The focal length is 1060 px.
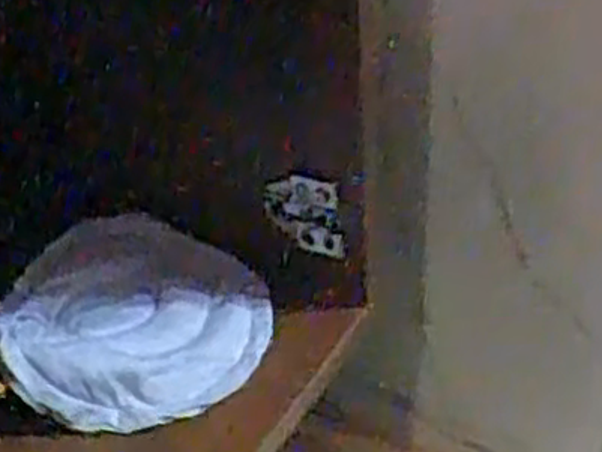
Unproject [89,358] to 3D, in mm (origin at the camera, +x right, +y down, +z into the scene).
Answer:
(-112, 70, 555)

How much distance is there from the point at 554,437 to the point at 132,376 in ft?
1.255

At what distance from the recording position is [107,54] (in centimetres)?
49.1

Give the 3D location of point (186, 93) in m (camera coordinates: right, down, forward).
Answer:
(-0.054, -0.062, 0.509)

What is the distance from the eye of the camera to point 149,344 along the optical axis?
22.67 inches

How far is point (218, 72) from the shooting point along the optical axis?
0.498m

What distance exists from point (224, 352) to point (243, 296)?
0.041 meters

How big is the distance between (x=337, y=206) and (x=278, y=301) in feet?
0.246

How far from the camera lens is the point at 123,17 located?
464mm

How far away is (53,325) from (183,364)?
0.074 metres

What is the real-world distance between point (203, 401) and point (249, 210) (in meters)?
0.108

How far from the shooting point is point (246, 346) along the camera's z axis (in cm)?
59.8

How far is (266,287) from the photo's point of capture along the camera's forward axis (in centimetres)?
61.8

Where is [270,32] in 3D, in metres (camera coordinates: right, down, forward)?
(-0.013, -0.084, 0.478)

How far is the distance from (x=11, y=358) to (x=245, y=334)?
0.134 meters

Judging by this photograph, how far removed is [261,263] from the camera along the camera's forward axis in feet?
1.998

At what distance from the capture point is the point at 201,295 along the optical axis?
2.005ft

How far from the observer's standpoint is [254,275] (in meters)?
0.614
